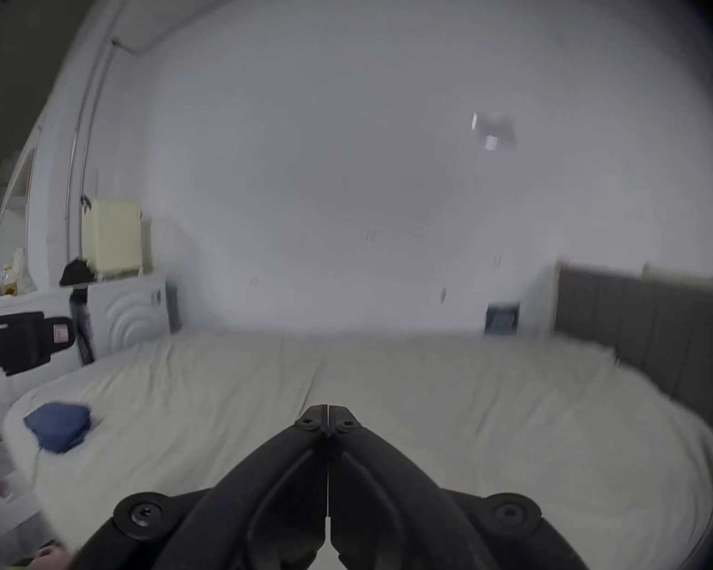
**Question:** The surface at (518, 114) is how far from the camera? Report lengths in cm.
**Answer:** 103.8 centimeters

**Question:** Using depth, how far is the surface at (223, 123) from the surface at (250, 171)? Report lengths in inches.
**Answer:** 16.9 inches

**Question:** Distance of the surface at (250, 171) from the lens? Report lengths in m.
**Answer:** 1.294 meters

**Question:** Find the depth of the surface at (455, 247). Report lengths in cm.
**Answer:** 119.0 centimeters

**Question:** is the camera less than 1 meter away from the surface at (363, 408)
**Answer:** yep

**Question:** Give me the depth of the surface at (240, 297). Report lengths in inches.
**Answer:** 54.6 inches

